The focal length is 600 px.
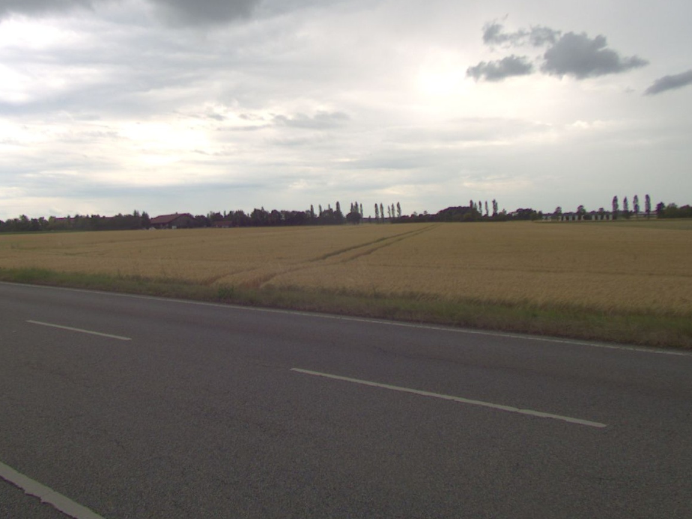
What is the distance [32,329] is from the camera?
359 inches

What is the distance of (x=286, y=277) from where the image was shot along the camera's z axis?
1937 centimetres

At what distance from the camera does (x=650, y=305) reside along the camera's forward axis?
490 inches

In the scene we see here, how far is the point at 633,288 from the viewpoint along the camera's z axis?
14.9 m

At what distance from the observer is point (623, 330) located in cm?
910

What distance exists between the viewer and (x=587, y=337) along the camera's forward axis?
9.16 meters

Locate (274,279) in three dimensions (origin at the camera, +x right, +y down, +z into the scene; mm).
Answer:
(-2602, 672, 21429)

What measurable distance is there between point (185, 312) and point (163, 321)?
1320 mm

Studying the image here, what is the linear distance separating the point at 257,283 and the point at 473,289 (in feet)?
24.0

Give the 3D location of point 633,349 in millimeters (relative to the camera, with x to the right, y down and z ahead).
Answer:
(3578, 1088, 8381)

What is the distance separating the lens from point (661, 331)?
902 cm

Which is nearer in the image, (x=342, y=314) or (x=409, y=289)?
(x=342, y=314)

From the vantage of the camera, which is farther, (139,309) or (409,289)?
(409,289)

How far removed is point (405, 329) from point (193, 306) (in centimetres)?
500

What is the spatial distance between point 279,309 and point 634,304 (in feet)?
22.3

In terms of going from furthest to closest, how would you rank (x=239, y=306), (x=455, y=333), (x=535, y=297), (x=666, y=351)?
(x=535, y=297), (x=239, y=306), (x=455, y=333), (x=666, y=351)

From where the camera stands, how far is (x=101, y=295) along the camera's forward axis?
14867mm

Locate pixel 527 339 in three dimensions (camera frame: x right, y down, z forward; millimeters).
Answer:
(2475, 1066, 8963)

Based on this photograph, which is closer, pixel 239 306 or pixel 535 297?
pixel 239 306

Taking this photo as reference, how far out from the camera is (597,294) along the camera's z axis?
13826mm

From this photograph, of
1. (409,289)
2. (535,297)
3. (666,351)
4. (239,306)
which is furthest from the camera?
(409,289)

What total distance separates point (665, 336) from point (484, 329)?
2.31 metres

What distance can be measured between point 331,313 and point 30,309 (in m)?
6.31
